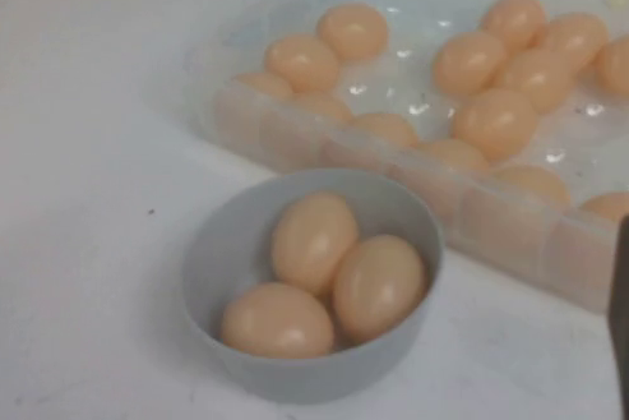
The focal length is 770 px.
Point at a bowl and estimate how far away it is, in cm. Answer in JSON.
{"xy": [226, 261], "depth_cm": 38.4}
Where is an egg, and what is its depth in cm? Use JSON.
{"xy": [379, 286], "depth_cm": 34.8}
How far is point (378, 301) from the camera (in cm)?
34.4
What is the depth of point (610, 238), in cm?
34.3
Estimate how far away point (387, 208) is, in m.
0.395
